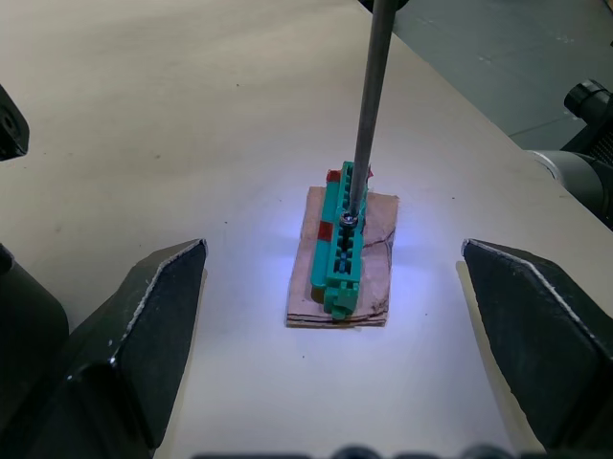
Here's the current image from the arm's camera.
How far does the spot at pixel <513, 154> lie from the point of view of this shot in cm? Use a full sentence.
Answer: In camera coordinates, the spot at pixel <513, 154> has a depth of 13.9 cm.
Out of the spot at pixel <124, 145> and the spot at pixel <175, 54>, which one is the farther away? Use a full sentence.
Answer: Seen from the camera, of the spot at pixel <124, 145> and the spot at pixel <175, 54> the further one is the spot at pixel <175, 54>.
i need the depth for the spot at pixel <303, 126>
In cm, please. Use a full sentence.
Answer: From the lens, the spot at pixel <303, 126> is about 15.6 cm away.
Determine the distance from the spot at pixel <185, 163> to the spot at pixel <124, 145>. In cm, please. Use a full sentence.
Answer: Going straight from the spot at pixel <185, 163> to the spot at pixel <124, 145> covers 3.1 cm.
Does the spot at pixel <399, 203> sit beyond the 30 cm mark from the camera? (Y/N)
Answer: N
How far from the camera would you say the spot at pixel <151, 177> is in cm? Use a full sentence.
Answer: The spot at pixel <151, 177> is at a depth of 14.1 cm.
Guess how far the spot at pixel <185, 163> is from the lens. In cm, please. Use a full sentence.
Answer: Seen from the camera, the spot at pixel <185, 163> lies at a depth of 14.5 cm.
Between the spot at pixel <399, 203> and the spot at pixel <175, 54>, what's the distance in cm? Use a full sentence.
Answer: The Euclidean distance from the spot at pixel <399, 203> to the spot at pixel <175, 54> measures 15.8 cm.
